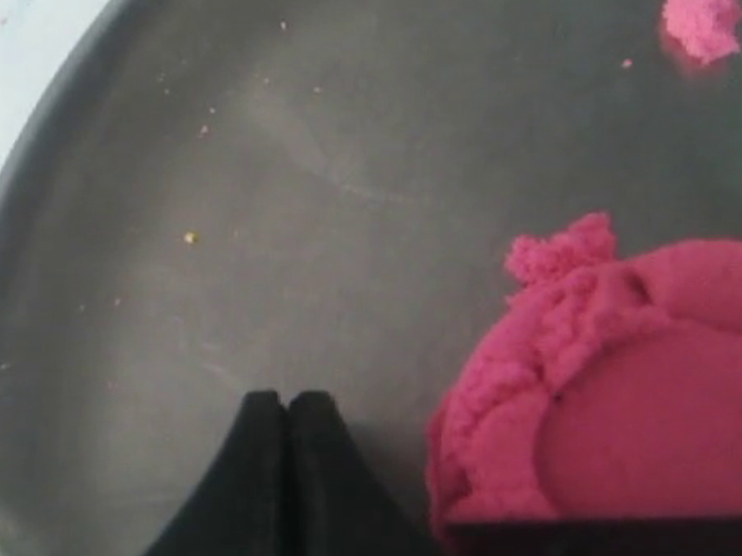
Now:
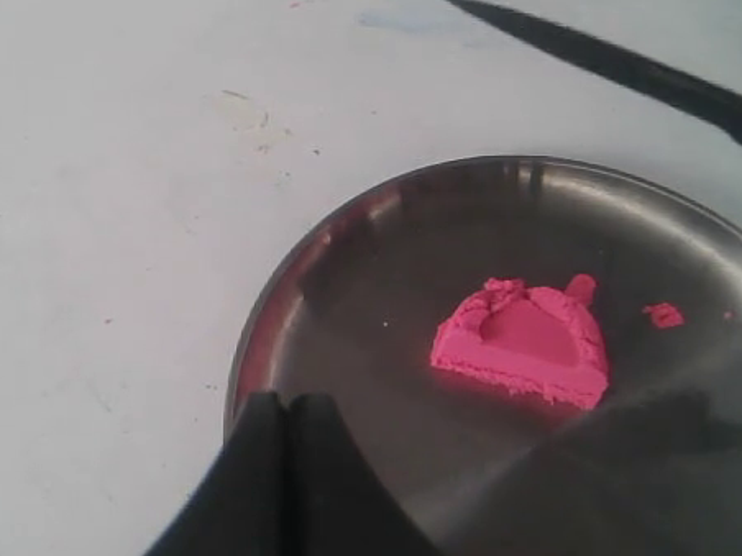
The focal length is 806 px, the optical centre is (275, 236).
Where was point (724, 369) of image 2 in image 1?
out of view
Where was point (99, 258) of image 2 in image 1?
out of view
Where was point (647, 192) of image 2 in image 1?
out of view
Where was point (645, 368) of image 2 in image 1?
out of view
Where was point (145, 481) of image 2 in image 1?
out of view
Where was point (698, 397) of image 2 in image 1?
out of view
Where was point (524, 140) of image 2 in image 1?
out of view
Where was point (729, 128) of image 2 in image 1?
out of view
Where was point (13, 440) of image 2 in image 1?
out of view
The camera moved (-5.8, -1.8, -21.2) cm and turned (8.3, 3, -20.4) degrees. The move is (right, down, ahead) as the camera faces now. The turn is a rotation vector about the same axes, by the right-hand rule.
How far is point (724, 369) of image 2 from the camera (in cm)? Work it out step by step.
In image 1: out of view, so can't triangulate
Depth by eye ≈ 33.9 cm
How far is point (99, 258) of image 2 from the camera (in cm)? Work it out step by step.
In image 1: out of view, so can't triangulate
Depth by eye ≈ 38.4 cm
